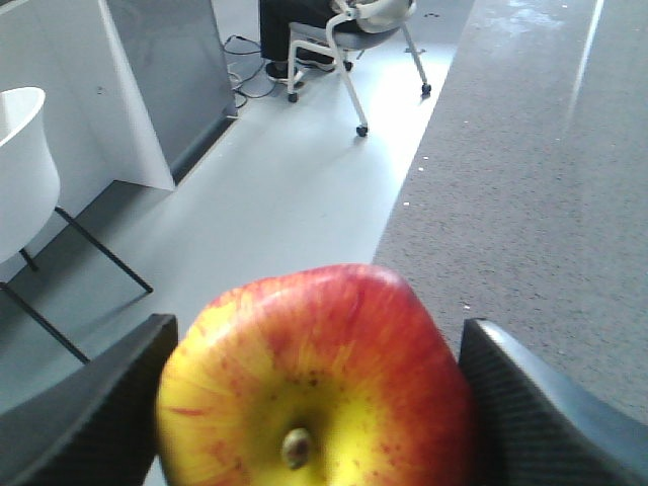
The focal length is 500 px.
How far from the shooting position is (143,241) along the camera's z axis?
2012mm

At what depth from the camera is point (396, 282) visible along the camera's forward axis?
108 millimetres

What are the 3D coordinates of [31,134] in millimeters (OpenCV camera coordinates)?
(-704, -225, 1225)

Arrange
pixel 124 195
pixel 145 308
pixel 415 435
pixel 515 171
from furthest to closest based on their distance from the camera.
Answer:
1. pixel 124 195
2. pixel 145 308
3. pixel 515 171
4. pixel 415 435

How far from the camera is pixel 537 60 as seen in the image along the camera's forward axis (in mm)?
1035

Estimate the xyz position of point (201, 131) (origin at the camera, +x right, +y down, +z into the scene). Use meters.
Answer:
(-0.571, -0.455, 2.382)

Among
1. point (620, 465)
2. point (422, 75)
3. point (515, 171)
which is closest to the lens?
point (620, 465)

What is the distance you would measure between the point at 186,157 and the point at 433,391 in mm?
2326

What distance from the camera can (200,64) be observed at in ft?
7.375

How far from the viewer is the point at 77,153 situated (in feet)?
6.890

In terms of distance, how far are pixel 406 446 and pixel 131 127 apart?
214.3 centimetres

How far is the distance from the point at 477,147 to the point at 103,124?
1725 millimetres

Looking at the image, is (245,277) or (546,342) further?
(245,277)

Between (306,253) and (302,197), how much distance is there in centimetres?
32.7

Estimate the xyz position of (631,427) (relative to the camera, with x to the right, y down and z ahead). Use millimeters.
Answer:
(45, 30, 74)

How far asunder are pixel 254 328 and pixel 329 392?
19 millimetres

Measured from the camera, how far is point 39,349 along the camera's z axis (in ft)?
5.427

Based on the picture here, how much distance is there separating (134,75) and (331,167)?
34.78 inches

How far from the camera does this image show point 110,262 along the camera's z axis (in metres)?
1.937

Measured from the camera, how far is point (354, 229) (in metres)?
1.954

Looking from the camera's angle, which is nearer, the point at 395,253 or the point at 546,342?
the point at 546,342

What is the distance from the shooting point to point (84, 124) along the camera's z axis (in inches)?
82.53

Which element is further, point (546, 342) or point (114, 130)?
point (114, 130)
